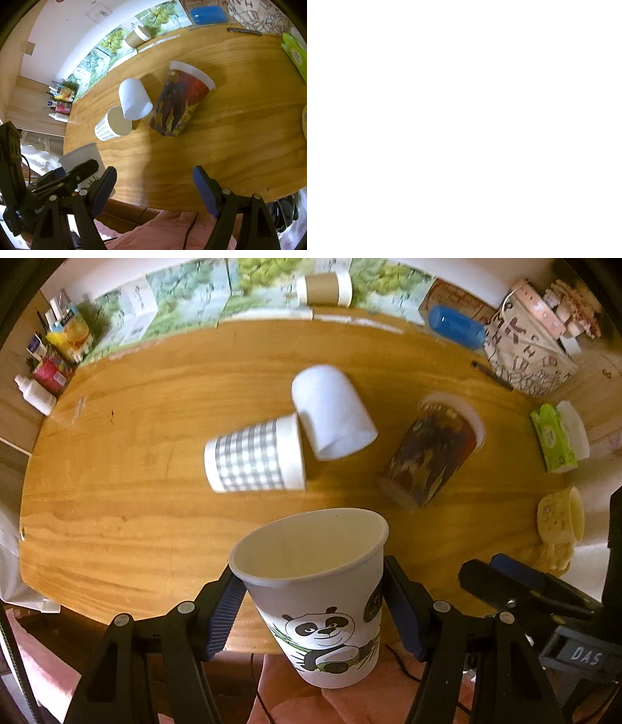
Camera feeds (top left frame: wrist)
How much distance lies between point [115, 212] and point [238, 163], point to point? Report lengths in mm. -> They're about 1542 mm apart.
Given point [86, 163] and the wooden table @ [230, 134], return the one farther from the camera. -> The wooden table @ [230, 134] is deeper.
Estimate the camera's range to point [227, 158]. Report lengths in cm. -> Roughly 17.5 cm from the viewpoint.
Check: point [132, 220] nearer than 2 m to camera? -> yep
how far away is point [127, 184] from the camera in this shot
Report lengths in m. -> The camera is 0.271 m from point [127, 184].
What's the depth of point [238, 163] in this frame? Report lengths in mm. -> That's 164 mm.
